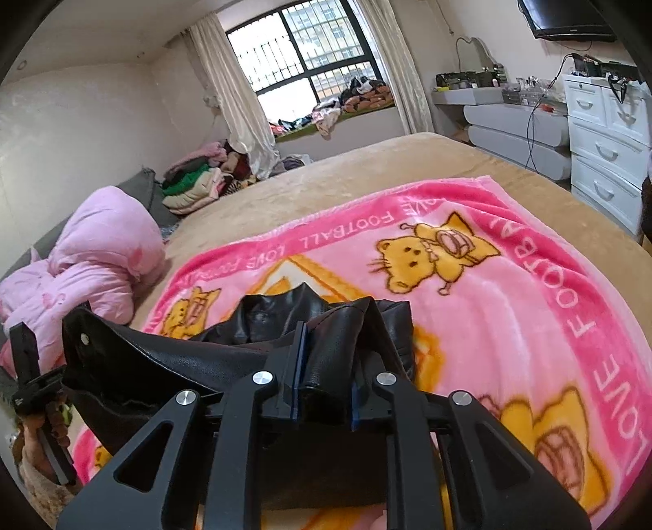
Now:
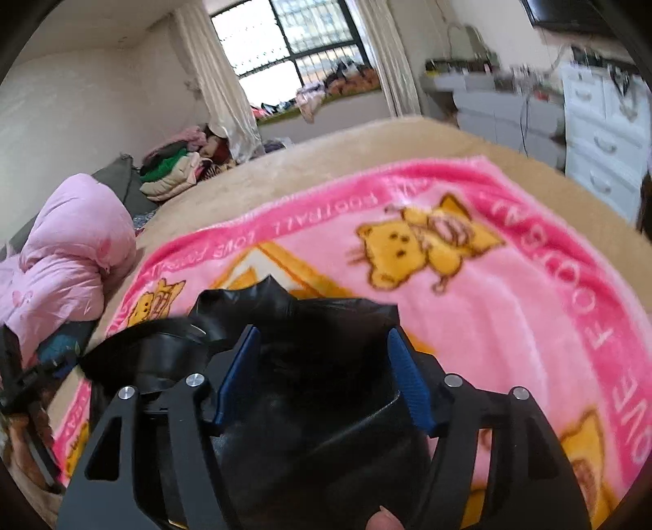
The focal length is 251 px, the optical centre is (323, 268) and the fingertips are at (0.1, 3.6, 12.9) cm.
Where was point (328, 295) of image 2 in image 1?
[353, 299]
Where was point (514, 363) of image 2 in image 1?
[500, 343]
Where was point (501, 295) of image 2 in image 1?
[494, 294]
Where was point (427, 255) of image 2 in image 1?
[435, 264]
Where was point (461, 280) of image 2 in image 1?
[461, 284]
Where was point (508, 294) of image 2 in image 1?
[500, 294]
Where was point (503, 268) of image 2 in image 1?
[497, 273]
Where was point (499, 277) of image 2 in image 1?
[493, 280]
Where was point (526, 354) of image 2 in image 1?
[512, 337]
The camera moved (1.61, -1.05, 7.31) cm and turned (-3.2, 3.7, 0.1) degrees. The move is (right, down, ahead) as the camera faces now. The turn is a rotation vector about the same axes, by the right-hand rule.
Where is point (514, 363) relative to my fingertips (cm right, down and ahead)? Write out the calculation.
Same point in image 1: (500, 343)
Lens distortion: too large to triangulate
Depth ~ 16.4 cm
Right of the camera ~ 17.1 cm
Down from the camera ~ 8.5 cm
From the fingertips = (right, down, depth) - fingertips = (17.1, 8.5, 16.4) - (0.1, 3.6, 12.9) = (17.0, 4.9, 3.5) cm
Is that point where the fingertips would close? no
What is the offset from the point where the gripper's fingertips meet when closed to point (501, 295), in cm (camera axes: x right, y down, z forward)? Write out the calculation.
Same point in image 1: (494, 294)
Lens distortion: large, but it mostly cancels out here
Corrected for the turn = (494, 294) rotated by (3.2, -3.7, -0.1) degrees = (471, 279)
Disparity in x = 471 - 501 = -30 px
Pixels from centre = 471 - 323 = 148 px
Depth = (focal length * move right - pixels from centre * move ahead) / disparity = (251 * 1.61 - 148 * 7.31) / (-30) = (404.11 - 1081.88) / (-30) = -677.77 / (-30) = 22.6 cm
Right of the camera ~ 19.8 cm
Down from the camera ~ 3.0 cm
From the fingertips = (right, down, depth) - fingertips = (19.8, 3.0, 22.6) - (0.1, 3.6, 12.9) = (19.7, -0.6, 9.7) cm
Is that point where the fingertips would close? no
